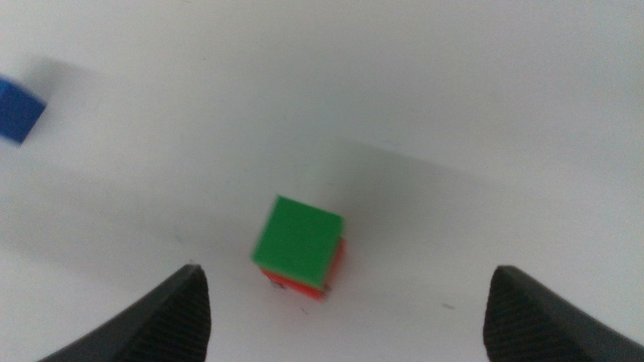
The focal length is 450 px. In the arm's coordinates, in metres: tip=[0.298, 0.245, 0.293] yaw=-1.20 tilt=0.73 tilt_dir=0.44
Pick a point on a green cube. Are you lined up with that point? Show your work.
Green cube: at (297, 237)
Spot straight below the gripper: (351, 341)
Offset right in the picture: about -0.033 m
Offset up in the picture: about 0.060 m
Picture right, in the arm's axes = (cos(yaw), sin(yaw)) = (cos(-1.20), sin(-1.20)) = (0.362, -0.932)
Picture up, in the arm's axes = (-sin(yaw), cos(yaw)) = (0.932, 0.362)
Move = offset right * picture right + offset up * picture up = -0.033 * (0.362, -0.932) + 0.060 * (0.932, 0.362) = (0.044, 0.052) m
New position = tip + move = (0.298, 0.245) + (0.044, 0.052) = (0.342, 0.297) m
Distance to move = sqrt(0.044^2 + 0.052^2) = 0.068 m
Lined up (within 0.02 m)? 0.068 >= 0.02, so no
